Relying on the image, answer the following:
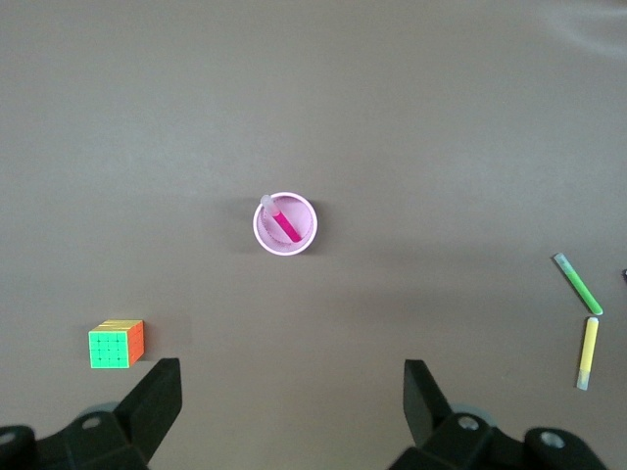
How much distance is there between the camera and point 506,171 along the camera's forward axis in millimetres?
642

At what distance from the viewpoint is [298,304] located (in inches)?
25.61

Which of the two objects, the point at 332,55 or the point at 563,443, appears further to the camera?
the point at 332,55

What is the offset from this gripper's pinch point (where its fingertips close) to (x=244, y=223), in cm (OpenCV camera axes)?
(-11.0, -8.8, 46.9)

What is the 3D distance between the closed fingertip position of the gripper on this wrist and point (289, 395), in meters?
0.546

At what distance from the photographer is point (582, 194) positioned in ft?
2.138

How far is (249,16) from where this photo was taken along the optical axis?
1.973 ft

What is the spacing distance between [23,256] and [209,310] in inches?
12.55

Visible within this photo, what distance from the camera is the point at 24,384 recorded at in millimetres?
645

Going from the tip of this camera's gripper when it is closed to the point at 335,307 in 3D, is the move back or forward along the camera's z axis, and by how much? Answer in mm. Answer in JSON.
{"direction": "forward", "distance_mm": 489}

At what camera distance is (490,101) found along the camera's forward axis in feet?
2.061

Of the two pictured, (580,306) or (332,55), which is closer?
(332,55)

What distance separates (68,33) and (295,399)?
705mm

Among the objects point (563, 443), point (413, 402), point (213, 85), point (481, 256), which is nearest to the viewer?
point (563, 443)

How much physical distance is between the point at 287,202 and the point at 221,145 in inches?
5.61

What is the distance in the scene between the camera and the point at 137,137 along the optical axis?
0.614 metres

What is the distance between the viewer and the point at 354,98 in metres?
0.620

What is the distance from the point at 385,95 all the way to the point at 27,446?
0.627m

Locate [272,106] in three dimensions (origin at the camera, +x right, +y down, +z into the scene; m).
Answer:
(-0.071, -0.217, 0.617)

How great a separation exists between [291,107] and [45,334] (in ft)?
1.849

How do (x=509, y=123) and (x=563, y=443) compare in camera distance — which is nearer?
(x=563, y=443)

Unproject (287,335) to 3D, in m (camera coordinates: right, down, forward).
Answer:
(-0.050, 0.166, 0.655)

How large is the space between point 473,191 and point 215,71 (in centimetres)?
47.1

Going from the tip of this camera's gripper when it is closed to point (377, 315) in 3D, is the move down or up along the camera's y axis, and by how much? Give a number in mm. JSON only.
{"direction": "down", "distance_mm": 70}

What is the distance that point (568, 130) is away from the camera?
63.8 cm

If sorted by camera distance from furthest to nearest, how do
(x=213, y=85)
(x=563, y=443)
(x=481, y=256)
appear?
(x=481, y=256) > (x=213, y=85) > (x=563, y=443)

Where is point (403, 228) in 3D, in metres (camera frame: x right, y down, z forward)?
(0.147, -0.018, 0.645)
